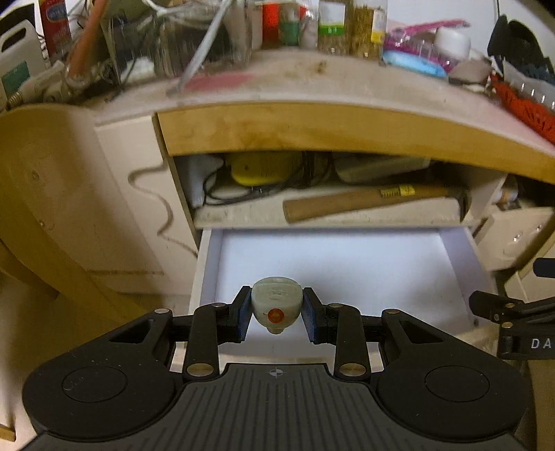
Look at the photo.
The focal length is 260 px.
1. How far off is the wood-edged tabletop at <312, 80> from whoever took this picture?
Somewhere near 22.4 centimetres.
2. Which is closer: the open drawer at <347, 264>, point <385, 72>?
That would be point <385, 72>.
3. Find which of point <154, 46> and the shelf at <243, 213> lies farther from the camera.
Probably the shelf at <243, 213>.
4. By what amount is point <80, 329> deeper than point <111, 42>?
Approximately 21.0 centimetres.
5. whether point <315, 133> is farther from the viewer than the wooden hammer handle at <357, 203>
nope
